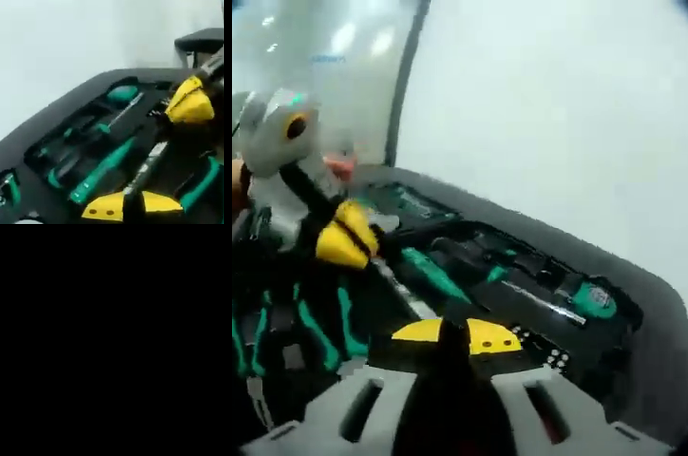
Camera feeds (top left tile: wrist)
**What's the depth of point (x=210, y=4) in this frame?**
Approximately 132.2 cm.

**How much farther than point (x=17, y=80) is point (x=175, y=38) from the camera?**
Approximately 59.4 cm.

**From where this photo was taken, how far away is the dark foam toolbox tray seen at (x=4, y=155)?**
Approximately 29.7 cm.

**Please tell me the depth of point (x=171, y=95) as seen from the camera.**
Approximately 26.7 cm.

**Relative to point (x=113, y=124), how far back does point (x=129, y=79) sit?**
Approximately 13.5 cm.

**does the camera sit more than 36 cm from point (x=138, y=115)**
Nope.

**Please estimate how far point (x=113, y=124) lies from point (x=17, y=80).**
Approximately 35.3 cm.

